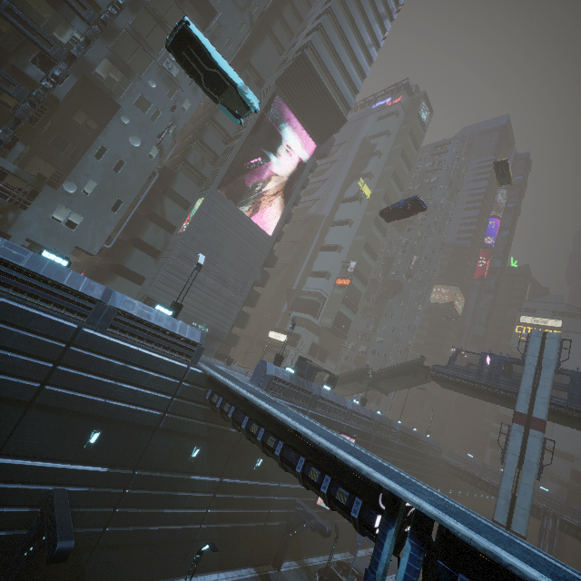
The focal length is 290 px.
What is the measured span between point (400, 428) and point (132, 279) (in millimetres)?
36453

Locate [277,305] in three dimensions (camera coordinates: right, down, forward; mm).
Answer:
(-2682, 3052, 59188)

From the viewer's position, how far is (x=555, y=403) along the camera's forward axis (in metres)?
25.3

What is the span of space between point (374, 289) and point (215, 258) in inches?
1976

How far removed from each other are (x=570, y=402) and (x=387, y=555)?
27.0 metres

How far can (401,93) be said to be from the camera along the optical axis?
67125 millimetres

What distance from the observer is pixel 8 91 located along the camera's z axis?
740 inches

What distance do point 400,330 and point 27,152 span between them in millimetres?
63709

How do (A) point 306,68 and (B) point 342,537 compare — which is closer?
(B) point 342,537

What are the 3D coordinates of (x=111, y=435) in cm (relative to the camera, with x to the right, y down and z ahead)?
(-924, 746, 1497)

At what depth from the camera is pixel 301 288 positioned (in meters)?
56.8

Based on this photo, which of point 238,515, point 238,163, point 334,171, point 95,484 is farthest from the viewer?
point 334,171

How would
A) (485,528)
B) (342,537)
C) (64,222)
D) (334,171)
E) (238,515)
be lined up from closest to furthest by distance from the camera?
(485,528) < (238,515) < (64,222) < (342,537) < (334,171)

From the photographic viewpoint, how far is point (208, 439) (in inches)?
737

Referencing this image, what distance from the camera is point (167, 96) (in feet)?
88.3

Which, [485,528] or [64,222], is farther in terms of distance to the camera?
[64,222]

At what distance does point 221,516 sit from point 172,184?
28.6 m

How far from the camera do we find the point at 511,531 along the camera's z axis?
74.9 ft

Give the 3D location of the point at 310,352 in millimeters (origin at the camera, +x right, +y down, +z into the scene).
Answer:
(3735, 11372, 53125)

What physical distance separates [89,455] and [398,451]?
3420 cm

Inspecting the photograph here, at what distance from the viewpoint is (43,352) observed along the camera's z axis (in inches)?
501

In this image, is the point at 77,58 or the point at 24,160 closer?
the point at 77,58

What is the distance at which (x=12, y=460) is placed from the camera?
40.7 feet
